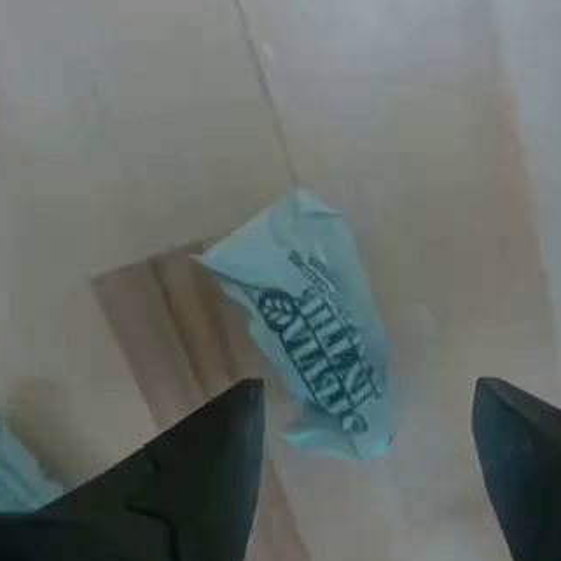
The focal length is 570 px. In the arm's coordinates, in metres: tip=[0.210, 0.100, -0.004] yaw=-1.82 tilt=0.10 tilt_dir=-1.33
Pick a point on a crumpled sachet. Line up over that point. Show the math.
Crumpled sachet: at (315, 334)
Spot straight below the gripper: (369, 396)
Offset right in the picture ≈ -0.010 m
Offset up in the picture ≈ 0.013 m
Picture right, in the arm's axes = (cos(yaw), sin(yaw)) = (cos(-1.82), sin(-1.82)) = (-0.247, -0.969)
Picture up, in the arm's axes = (-sin(yaw), cos(yaw)) = (0.969, -0.247)
Move = offset right × picture right + offset up × picture up = -0.010 × (-0.247, -0.969) + 0.013 × (0.969, -0.247) = (0.015, 0.006) m
New position = tip + move = (0.210, 0.100) + (0.015, 0.006) = (0.225, 0.106) m
Length of the move = √(0.015² + 0.006²) = 0.016 m
Lined up before moving (within 0.02 m)? 0.016 < 0.02, so yes
